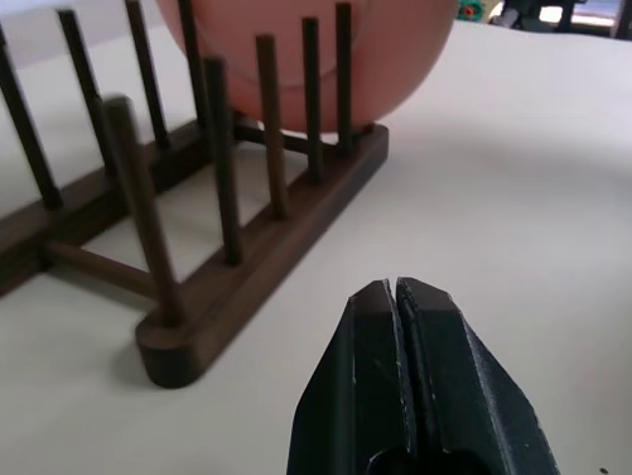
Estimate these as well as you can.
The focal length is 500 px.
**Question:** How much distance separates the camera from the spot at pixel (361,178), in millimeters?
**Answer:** It's roughly 292 millimeters from the lens.

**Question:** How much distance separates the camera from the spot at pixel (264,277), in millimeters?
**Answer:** It's roughly 212 millimeters from the lens.

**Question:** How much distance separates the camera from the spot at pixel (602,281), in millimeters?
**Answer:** It's roughly 221 millimeters from the lens.

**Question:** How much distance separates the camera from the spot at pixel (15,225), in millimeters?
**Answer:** It's roughly 237 millimeters from the lens.

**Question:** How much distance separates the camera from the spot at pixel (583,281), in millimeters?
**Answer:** It's roughly 221 millimeters from the lens.

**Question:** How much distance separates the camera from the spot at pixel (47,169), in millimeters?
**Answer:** It's roughly 239 millimeters from the lens.

